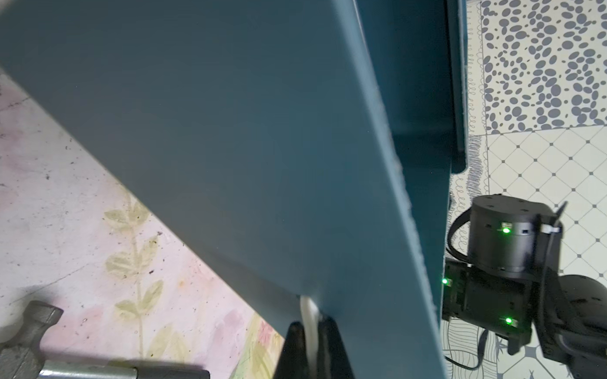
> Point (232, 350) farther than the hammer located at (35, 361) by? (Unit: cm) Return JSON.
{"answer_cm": 15.1}
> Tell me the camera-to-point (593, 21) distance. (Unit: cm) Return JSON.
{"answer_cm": 57.4}
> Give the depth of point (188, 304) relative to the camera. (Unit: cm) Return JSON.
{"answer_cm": 27.7}
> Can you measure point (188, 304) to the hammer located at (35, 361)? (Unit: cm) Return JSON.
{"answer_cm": 11.4}
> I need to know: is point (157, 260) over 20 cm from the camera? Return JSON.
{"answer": true}
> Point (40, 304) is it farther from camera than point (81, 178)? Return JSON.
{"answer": false}
